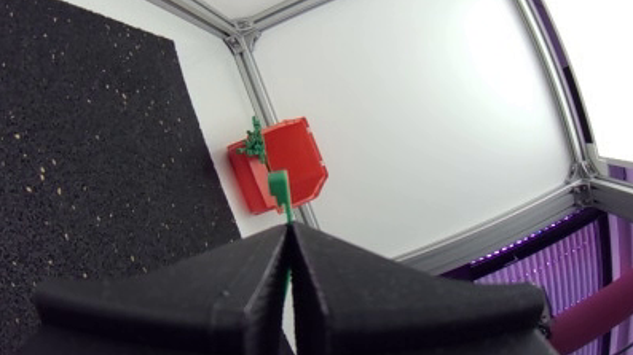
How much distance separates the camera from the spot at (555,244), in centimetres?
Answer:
Estimated at 240.8 cm.
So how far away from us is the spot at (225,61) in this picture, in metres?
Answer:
The depth is 0.800 m.
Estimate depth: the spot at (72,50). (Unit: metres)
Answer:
It's 0.293 m away.
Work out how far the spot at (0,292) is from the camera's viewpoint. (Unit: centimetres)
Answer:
It's 16.0 cm away.
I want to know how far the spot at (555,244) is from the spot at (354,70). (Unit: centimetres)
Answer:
That's roughly 252.4 cm.
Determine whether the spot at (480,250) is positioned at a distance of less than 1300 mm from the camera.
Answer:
yep
